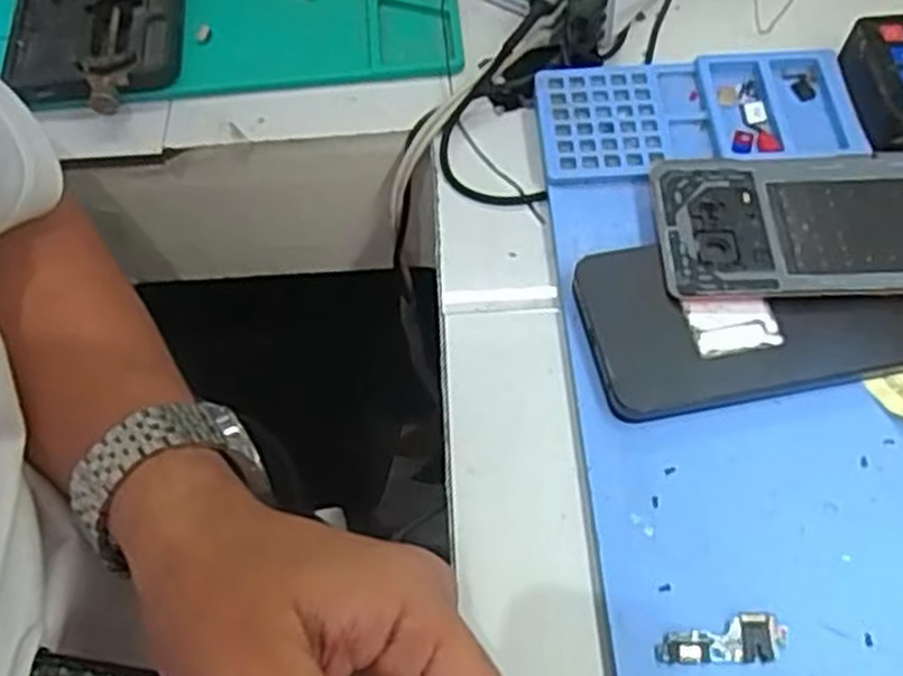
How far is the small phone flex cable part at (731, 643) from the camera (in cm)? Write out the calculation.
Edges: (656, 645), (786, 642)
Physical span ≈ 4.5 cm
Span in pixels = √((786 − 656)² + (645 − 642)²) = 130 px
Focal length ≈ 880 px
Depth = focal length × physical span / span in pixels = 880 × 4.5 / 130 = 30.5 cm
